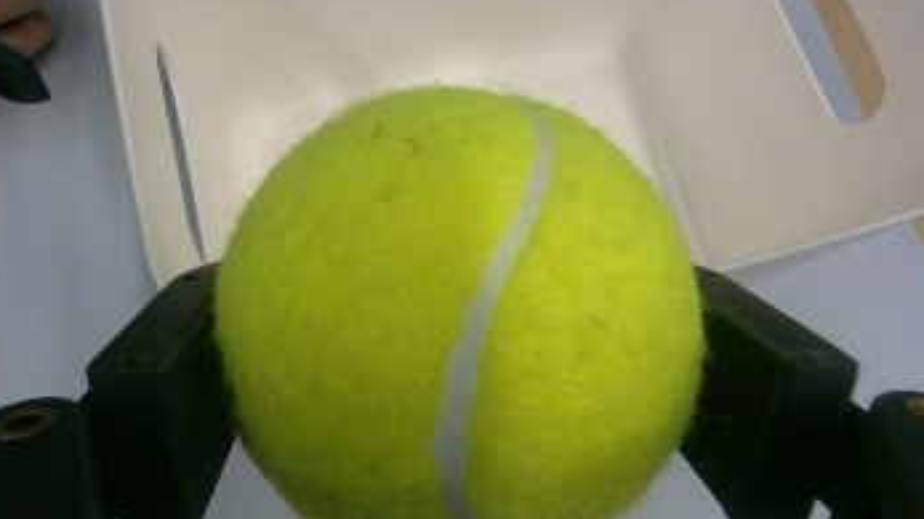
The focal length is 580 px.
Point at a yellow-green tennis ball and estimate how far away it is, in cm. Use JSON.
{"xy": [456, 331], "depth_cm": 6.0}
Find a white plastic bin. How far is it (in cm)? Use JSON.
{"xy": [701, 110], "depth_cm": 29.3}
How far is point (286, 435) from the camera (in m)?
0.068
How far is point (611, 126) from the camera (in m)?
0.321
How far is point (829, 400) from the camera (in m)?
0.071
